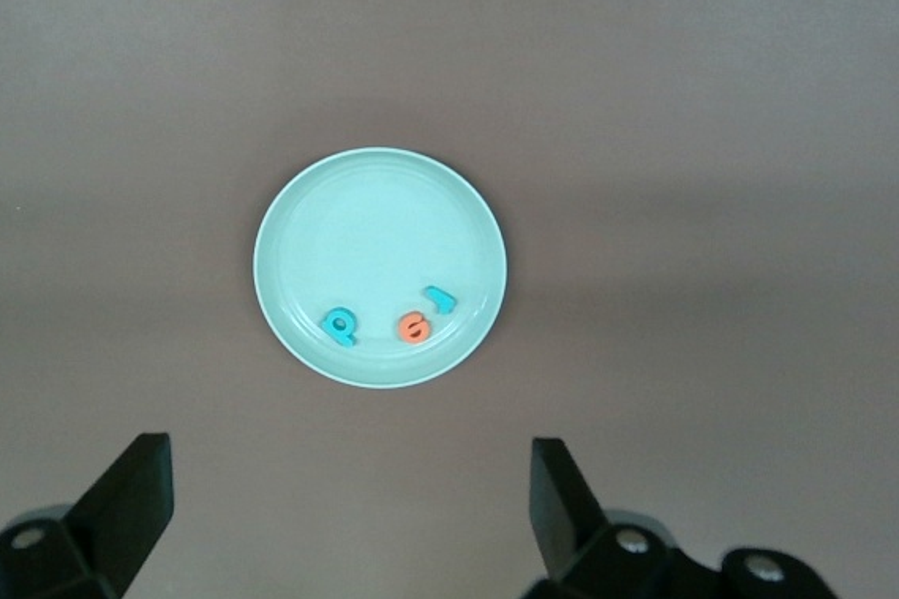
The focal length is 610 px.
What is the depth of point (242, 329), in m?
0.521
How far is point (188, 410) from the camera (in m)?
0.541
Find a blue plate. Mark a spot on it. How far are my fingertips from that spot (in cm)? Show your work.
Where the fingertips would meet: pixel (357, 451), depth: about 16.4 cm
Blue plate: pixel (381, 250), depth: about 49.5 cm
Forward = object depth - fingertip depth = 49.5 - 16.4 = 33.1 cm
Right of the fingertips: about -0.2 cm
Down from the fingertips: about -4.2 cm
Total distance = sqrt(forward^2 + right^2 + down^2) = sqrt(33.1^2 + (-0.2)^2 + (-4.2)^2) = 33.4 cm
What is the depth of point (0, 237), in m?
0.507
